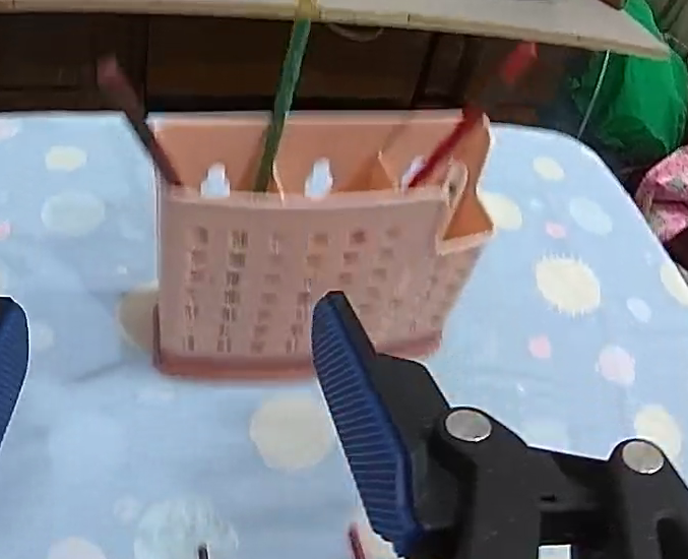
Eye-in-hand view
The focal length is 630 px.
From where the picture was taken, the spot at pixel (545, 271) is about 0.496m away.
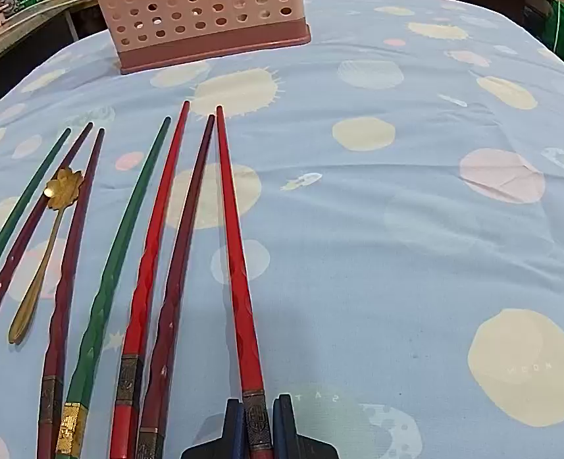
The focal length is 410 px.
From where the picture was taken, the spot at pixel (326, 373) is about 0.129m away.
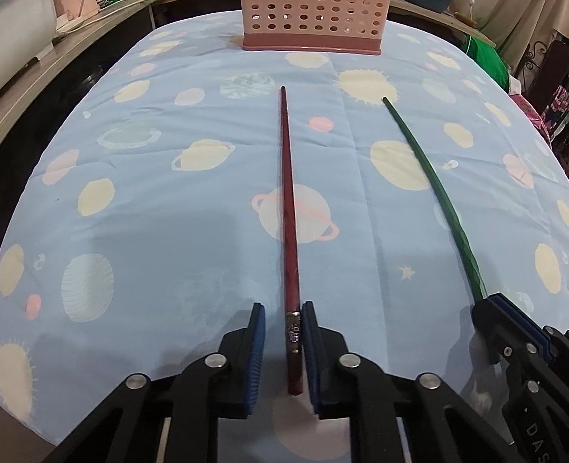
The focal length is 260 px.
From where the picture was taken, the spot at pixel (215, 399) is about 0.063m away.
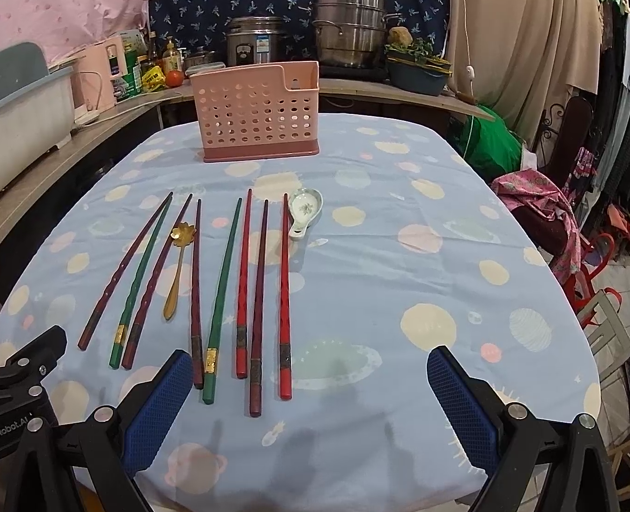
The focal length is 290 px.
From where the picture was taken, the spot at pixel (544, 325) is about 0.205m away.
